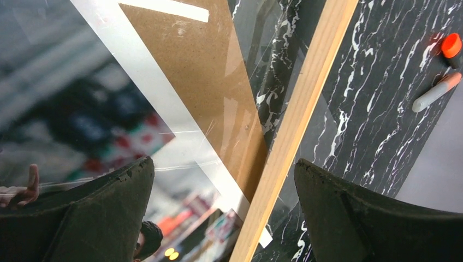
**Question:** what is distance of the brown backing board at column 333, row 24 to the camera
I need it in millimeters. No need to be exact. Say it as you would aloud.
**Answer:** one hundred fifty-nine millimetres

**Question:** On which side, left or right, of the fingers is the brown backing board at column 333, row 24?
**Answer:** right

